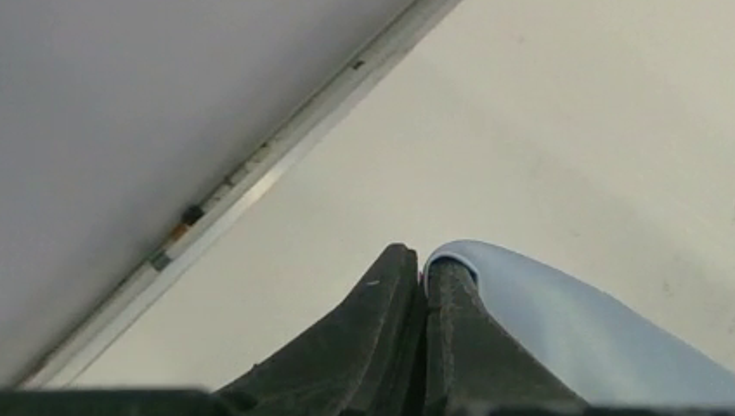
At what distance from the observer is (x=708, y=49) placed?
405 mm

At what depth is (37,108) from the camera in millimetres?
303

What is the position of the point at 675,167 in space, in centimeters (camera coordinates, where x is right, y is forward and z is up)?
(16.6, 38.7, 2.2)

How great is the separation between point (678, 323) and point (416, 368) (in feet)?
0.97

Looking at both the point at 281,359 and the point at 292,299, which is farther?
the point at 292,299

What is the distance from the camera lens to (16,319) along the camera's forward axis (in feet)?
1.29

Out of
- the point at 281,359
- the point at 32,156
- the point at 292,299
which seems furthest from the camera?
the point at 292,299

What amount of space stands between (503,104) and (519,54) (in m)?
0.03

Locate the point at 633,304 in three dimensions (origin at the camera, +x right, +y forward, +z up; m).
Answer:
(0.135, 0.370, -0.049)

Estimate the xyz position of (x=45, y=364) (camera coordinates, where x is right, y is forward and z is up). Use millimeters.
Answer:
(-169, 421, -83)

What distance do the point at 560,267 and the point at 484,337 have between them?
0.973 ft

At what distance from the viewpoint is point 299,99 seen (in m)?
0.44

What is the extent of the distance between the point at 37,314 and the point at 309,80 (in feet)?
0.62

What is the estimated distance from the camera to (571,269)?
0.38 meters

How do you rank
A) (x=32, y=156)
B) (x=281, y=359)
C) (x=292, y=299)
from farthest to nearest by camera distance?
(x=292, y=299)
(x=32, y=156)
(x=281, y=359)

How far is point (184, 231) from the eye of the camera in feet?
1.44

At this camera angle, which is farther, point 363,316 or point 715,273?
point 715,273

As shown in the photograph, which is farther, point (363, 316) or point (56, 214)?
point (56, 214)

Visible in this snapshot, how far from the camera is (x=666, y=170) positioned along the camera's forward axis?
38.8 cm

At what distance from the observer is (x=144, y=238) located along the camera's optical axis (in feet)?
1.41

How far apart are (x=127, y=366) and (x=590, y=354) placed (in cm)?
23.0

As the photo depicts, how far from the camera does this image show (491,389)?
0.08 meters

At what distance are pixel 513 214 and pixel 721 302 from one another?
0.376 feet
